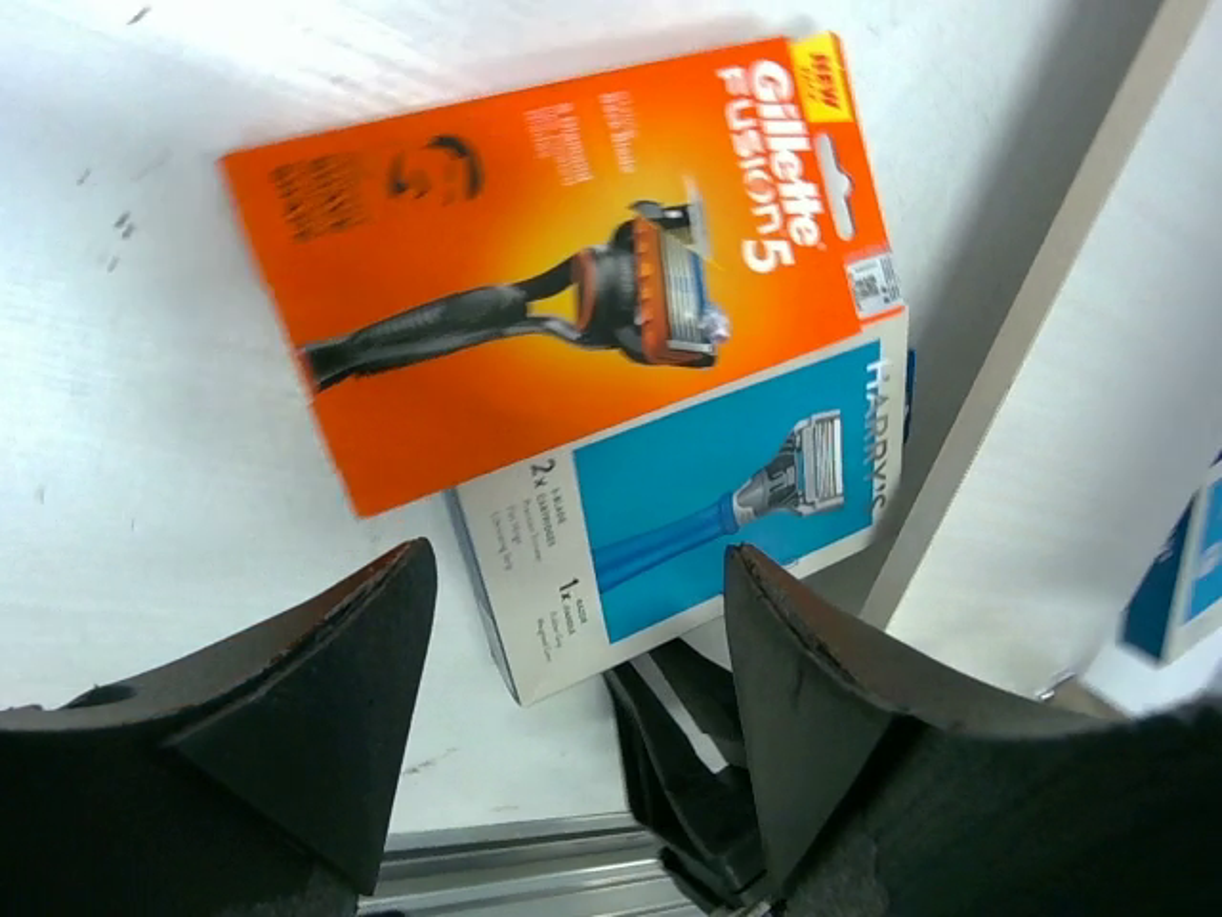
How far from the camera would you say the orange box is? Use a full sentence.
The scene depth at the orange box is 8.3 in.
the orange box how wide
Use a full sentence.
Side to side, the width of the orange box is about 3.8 in.
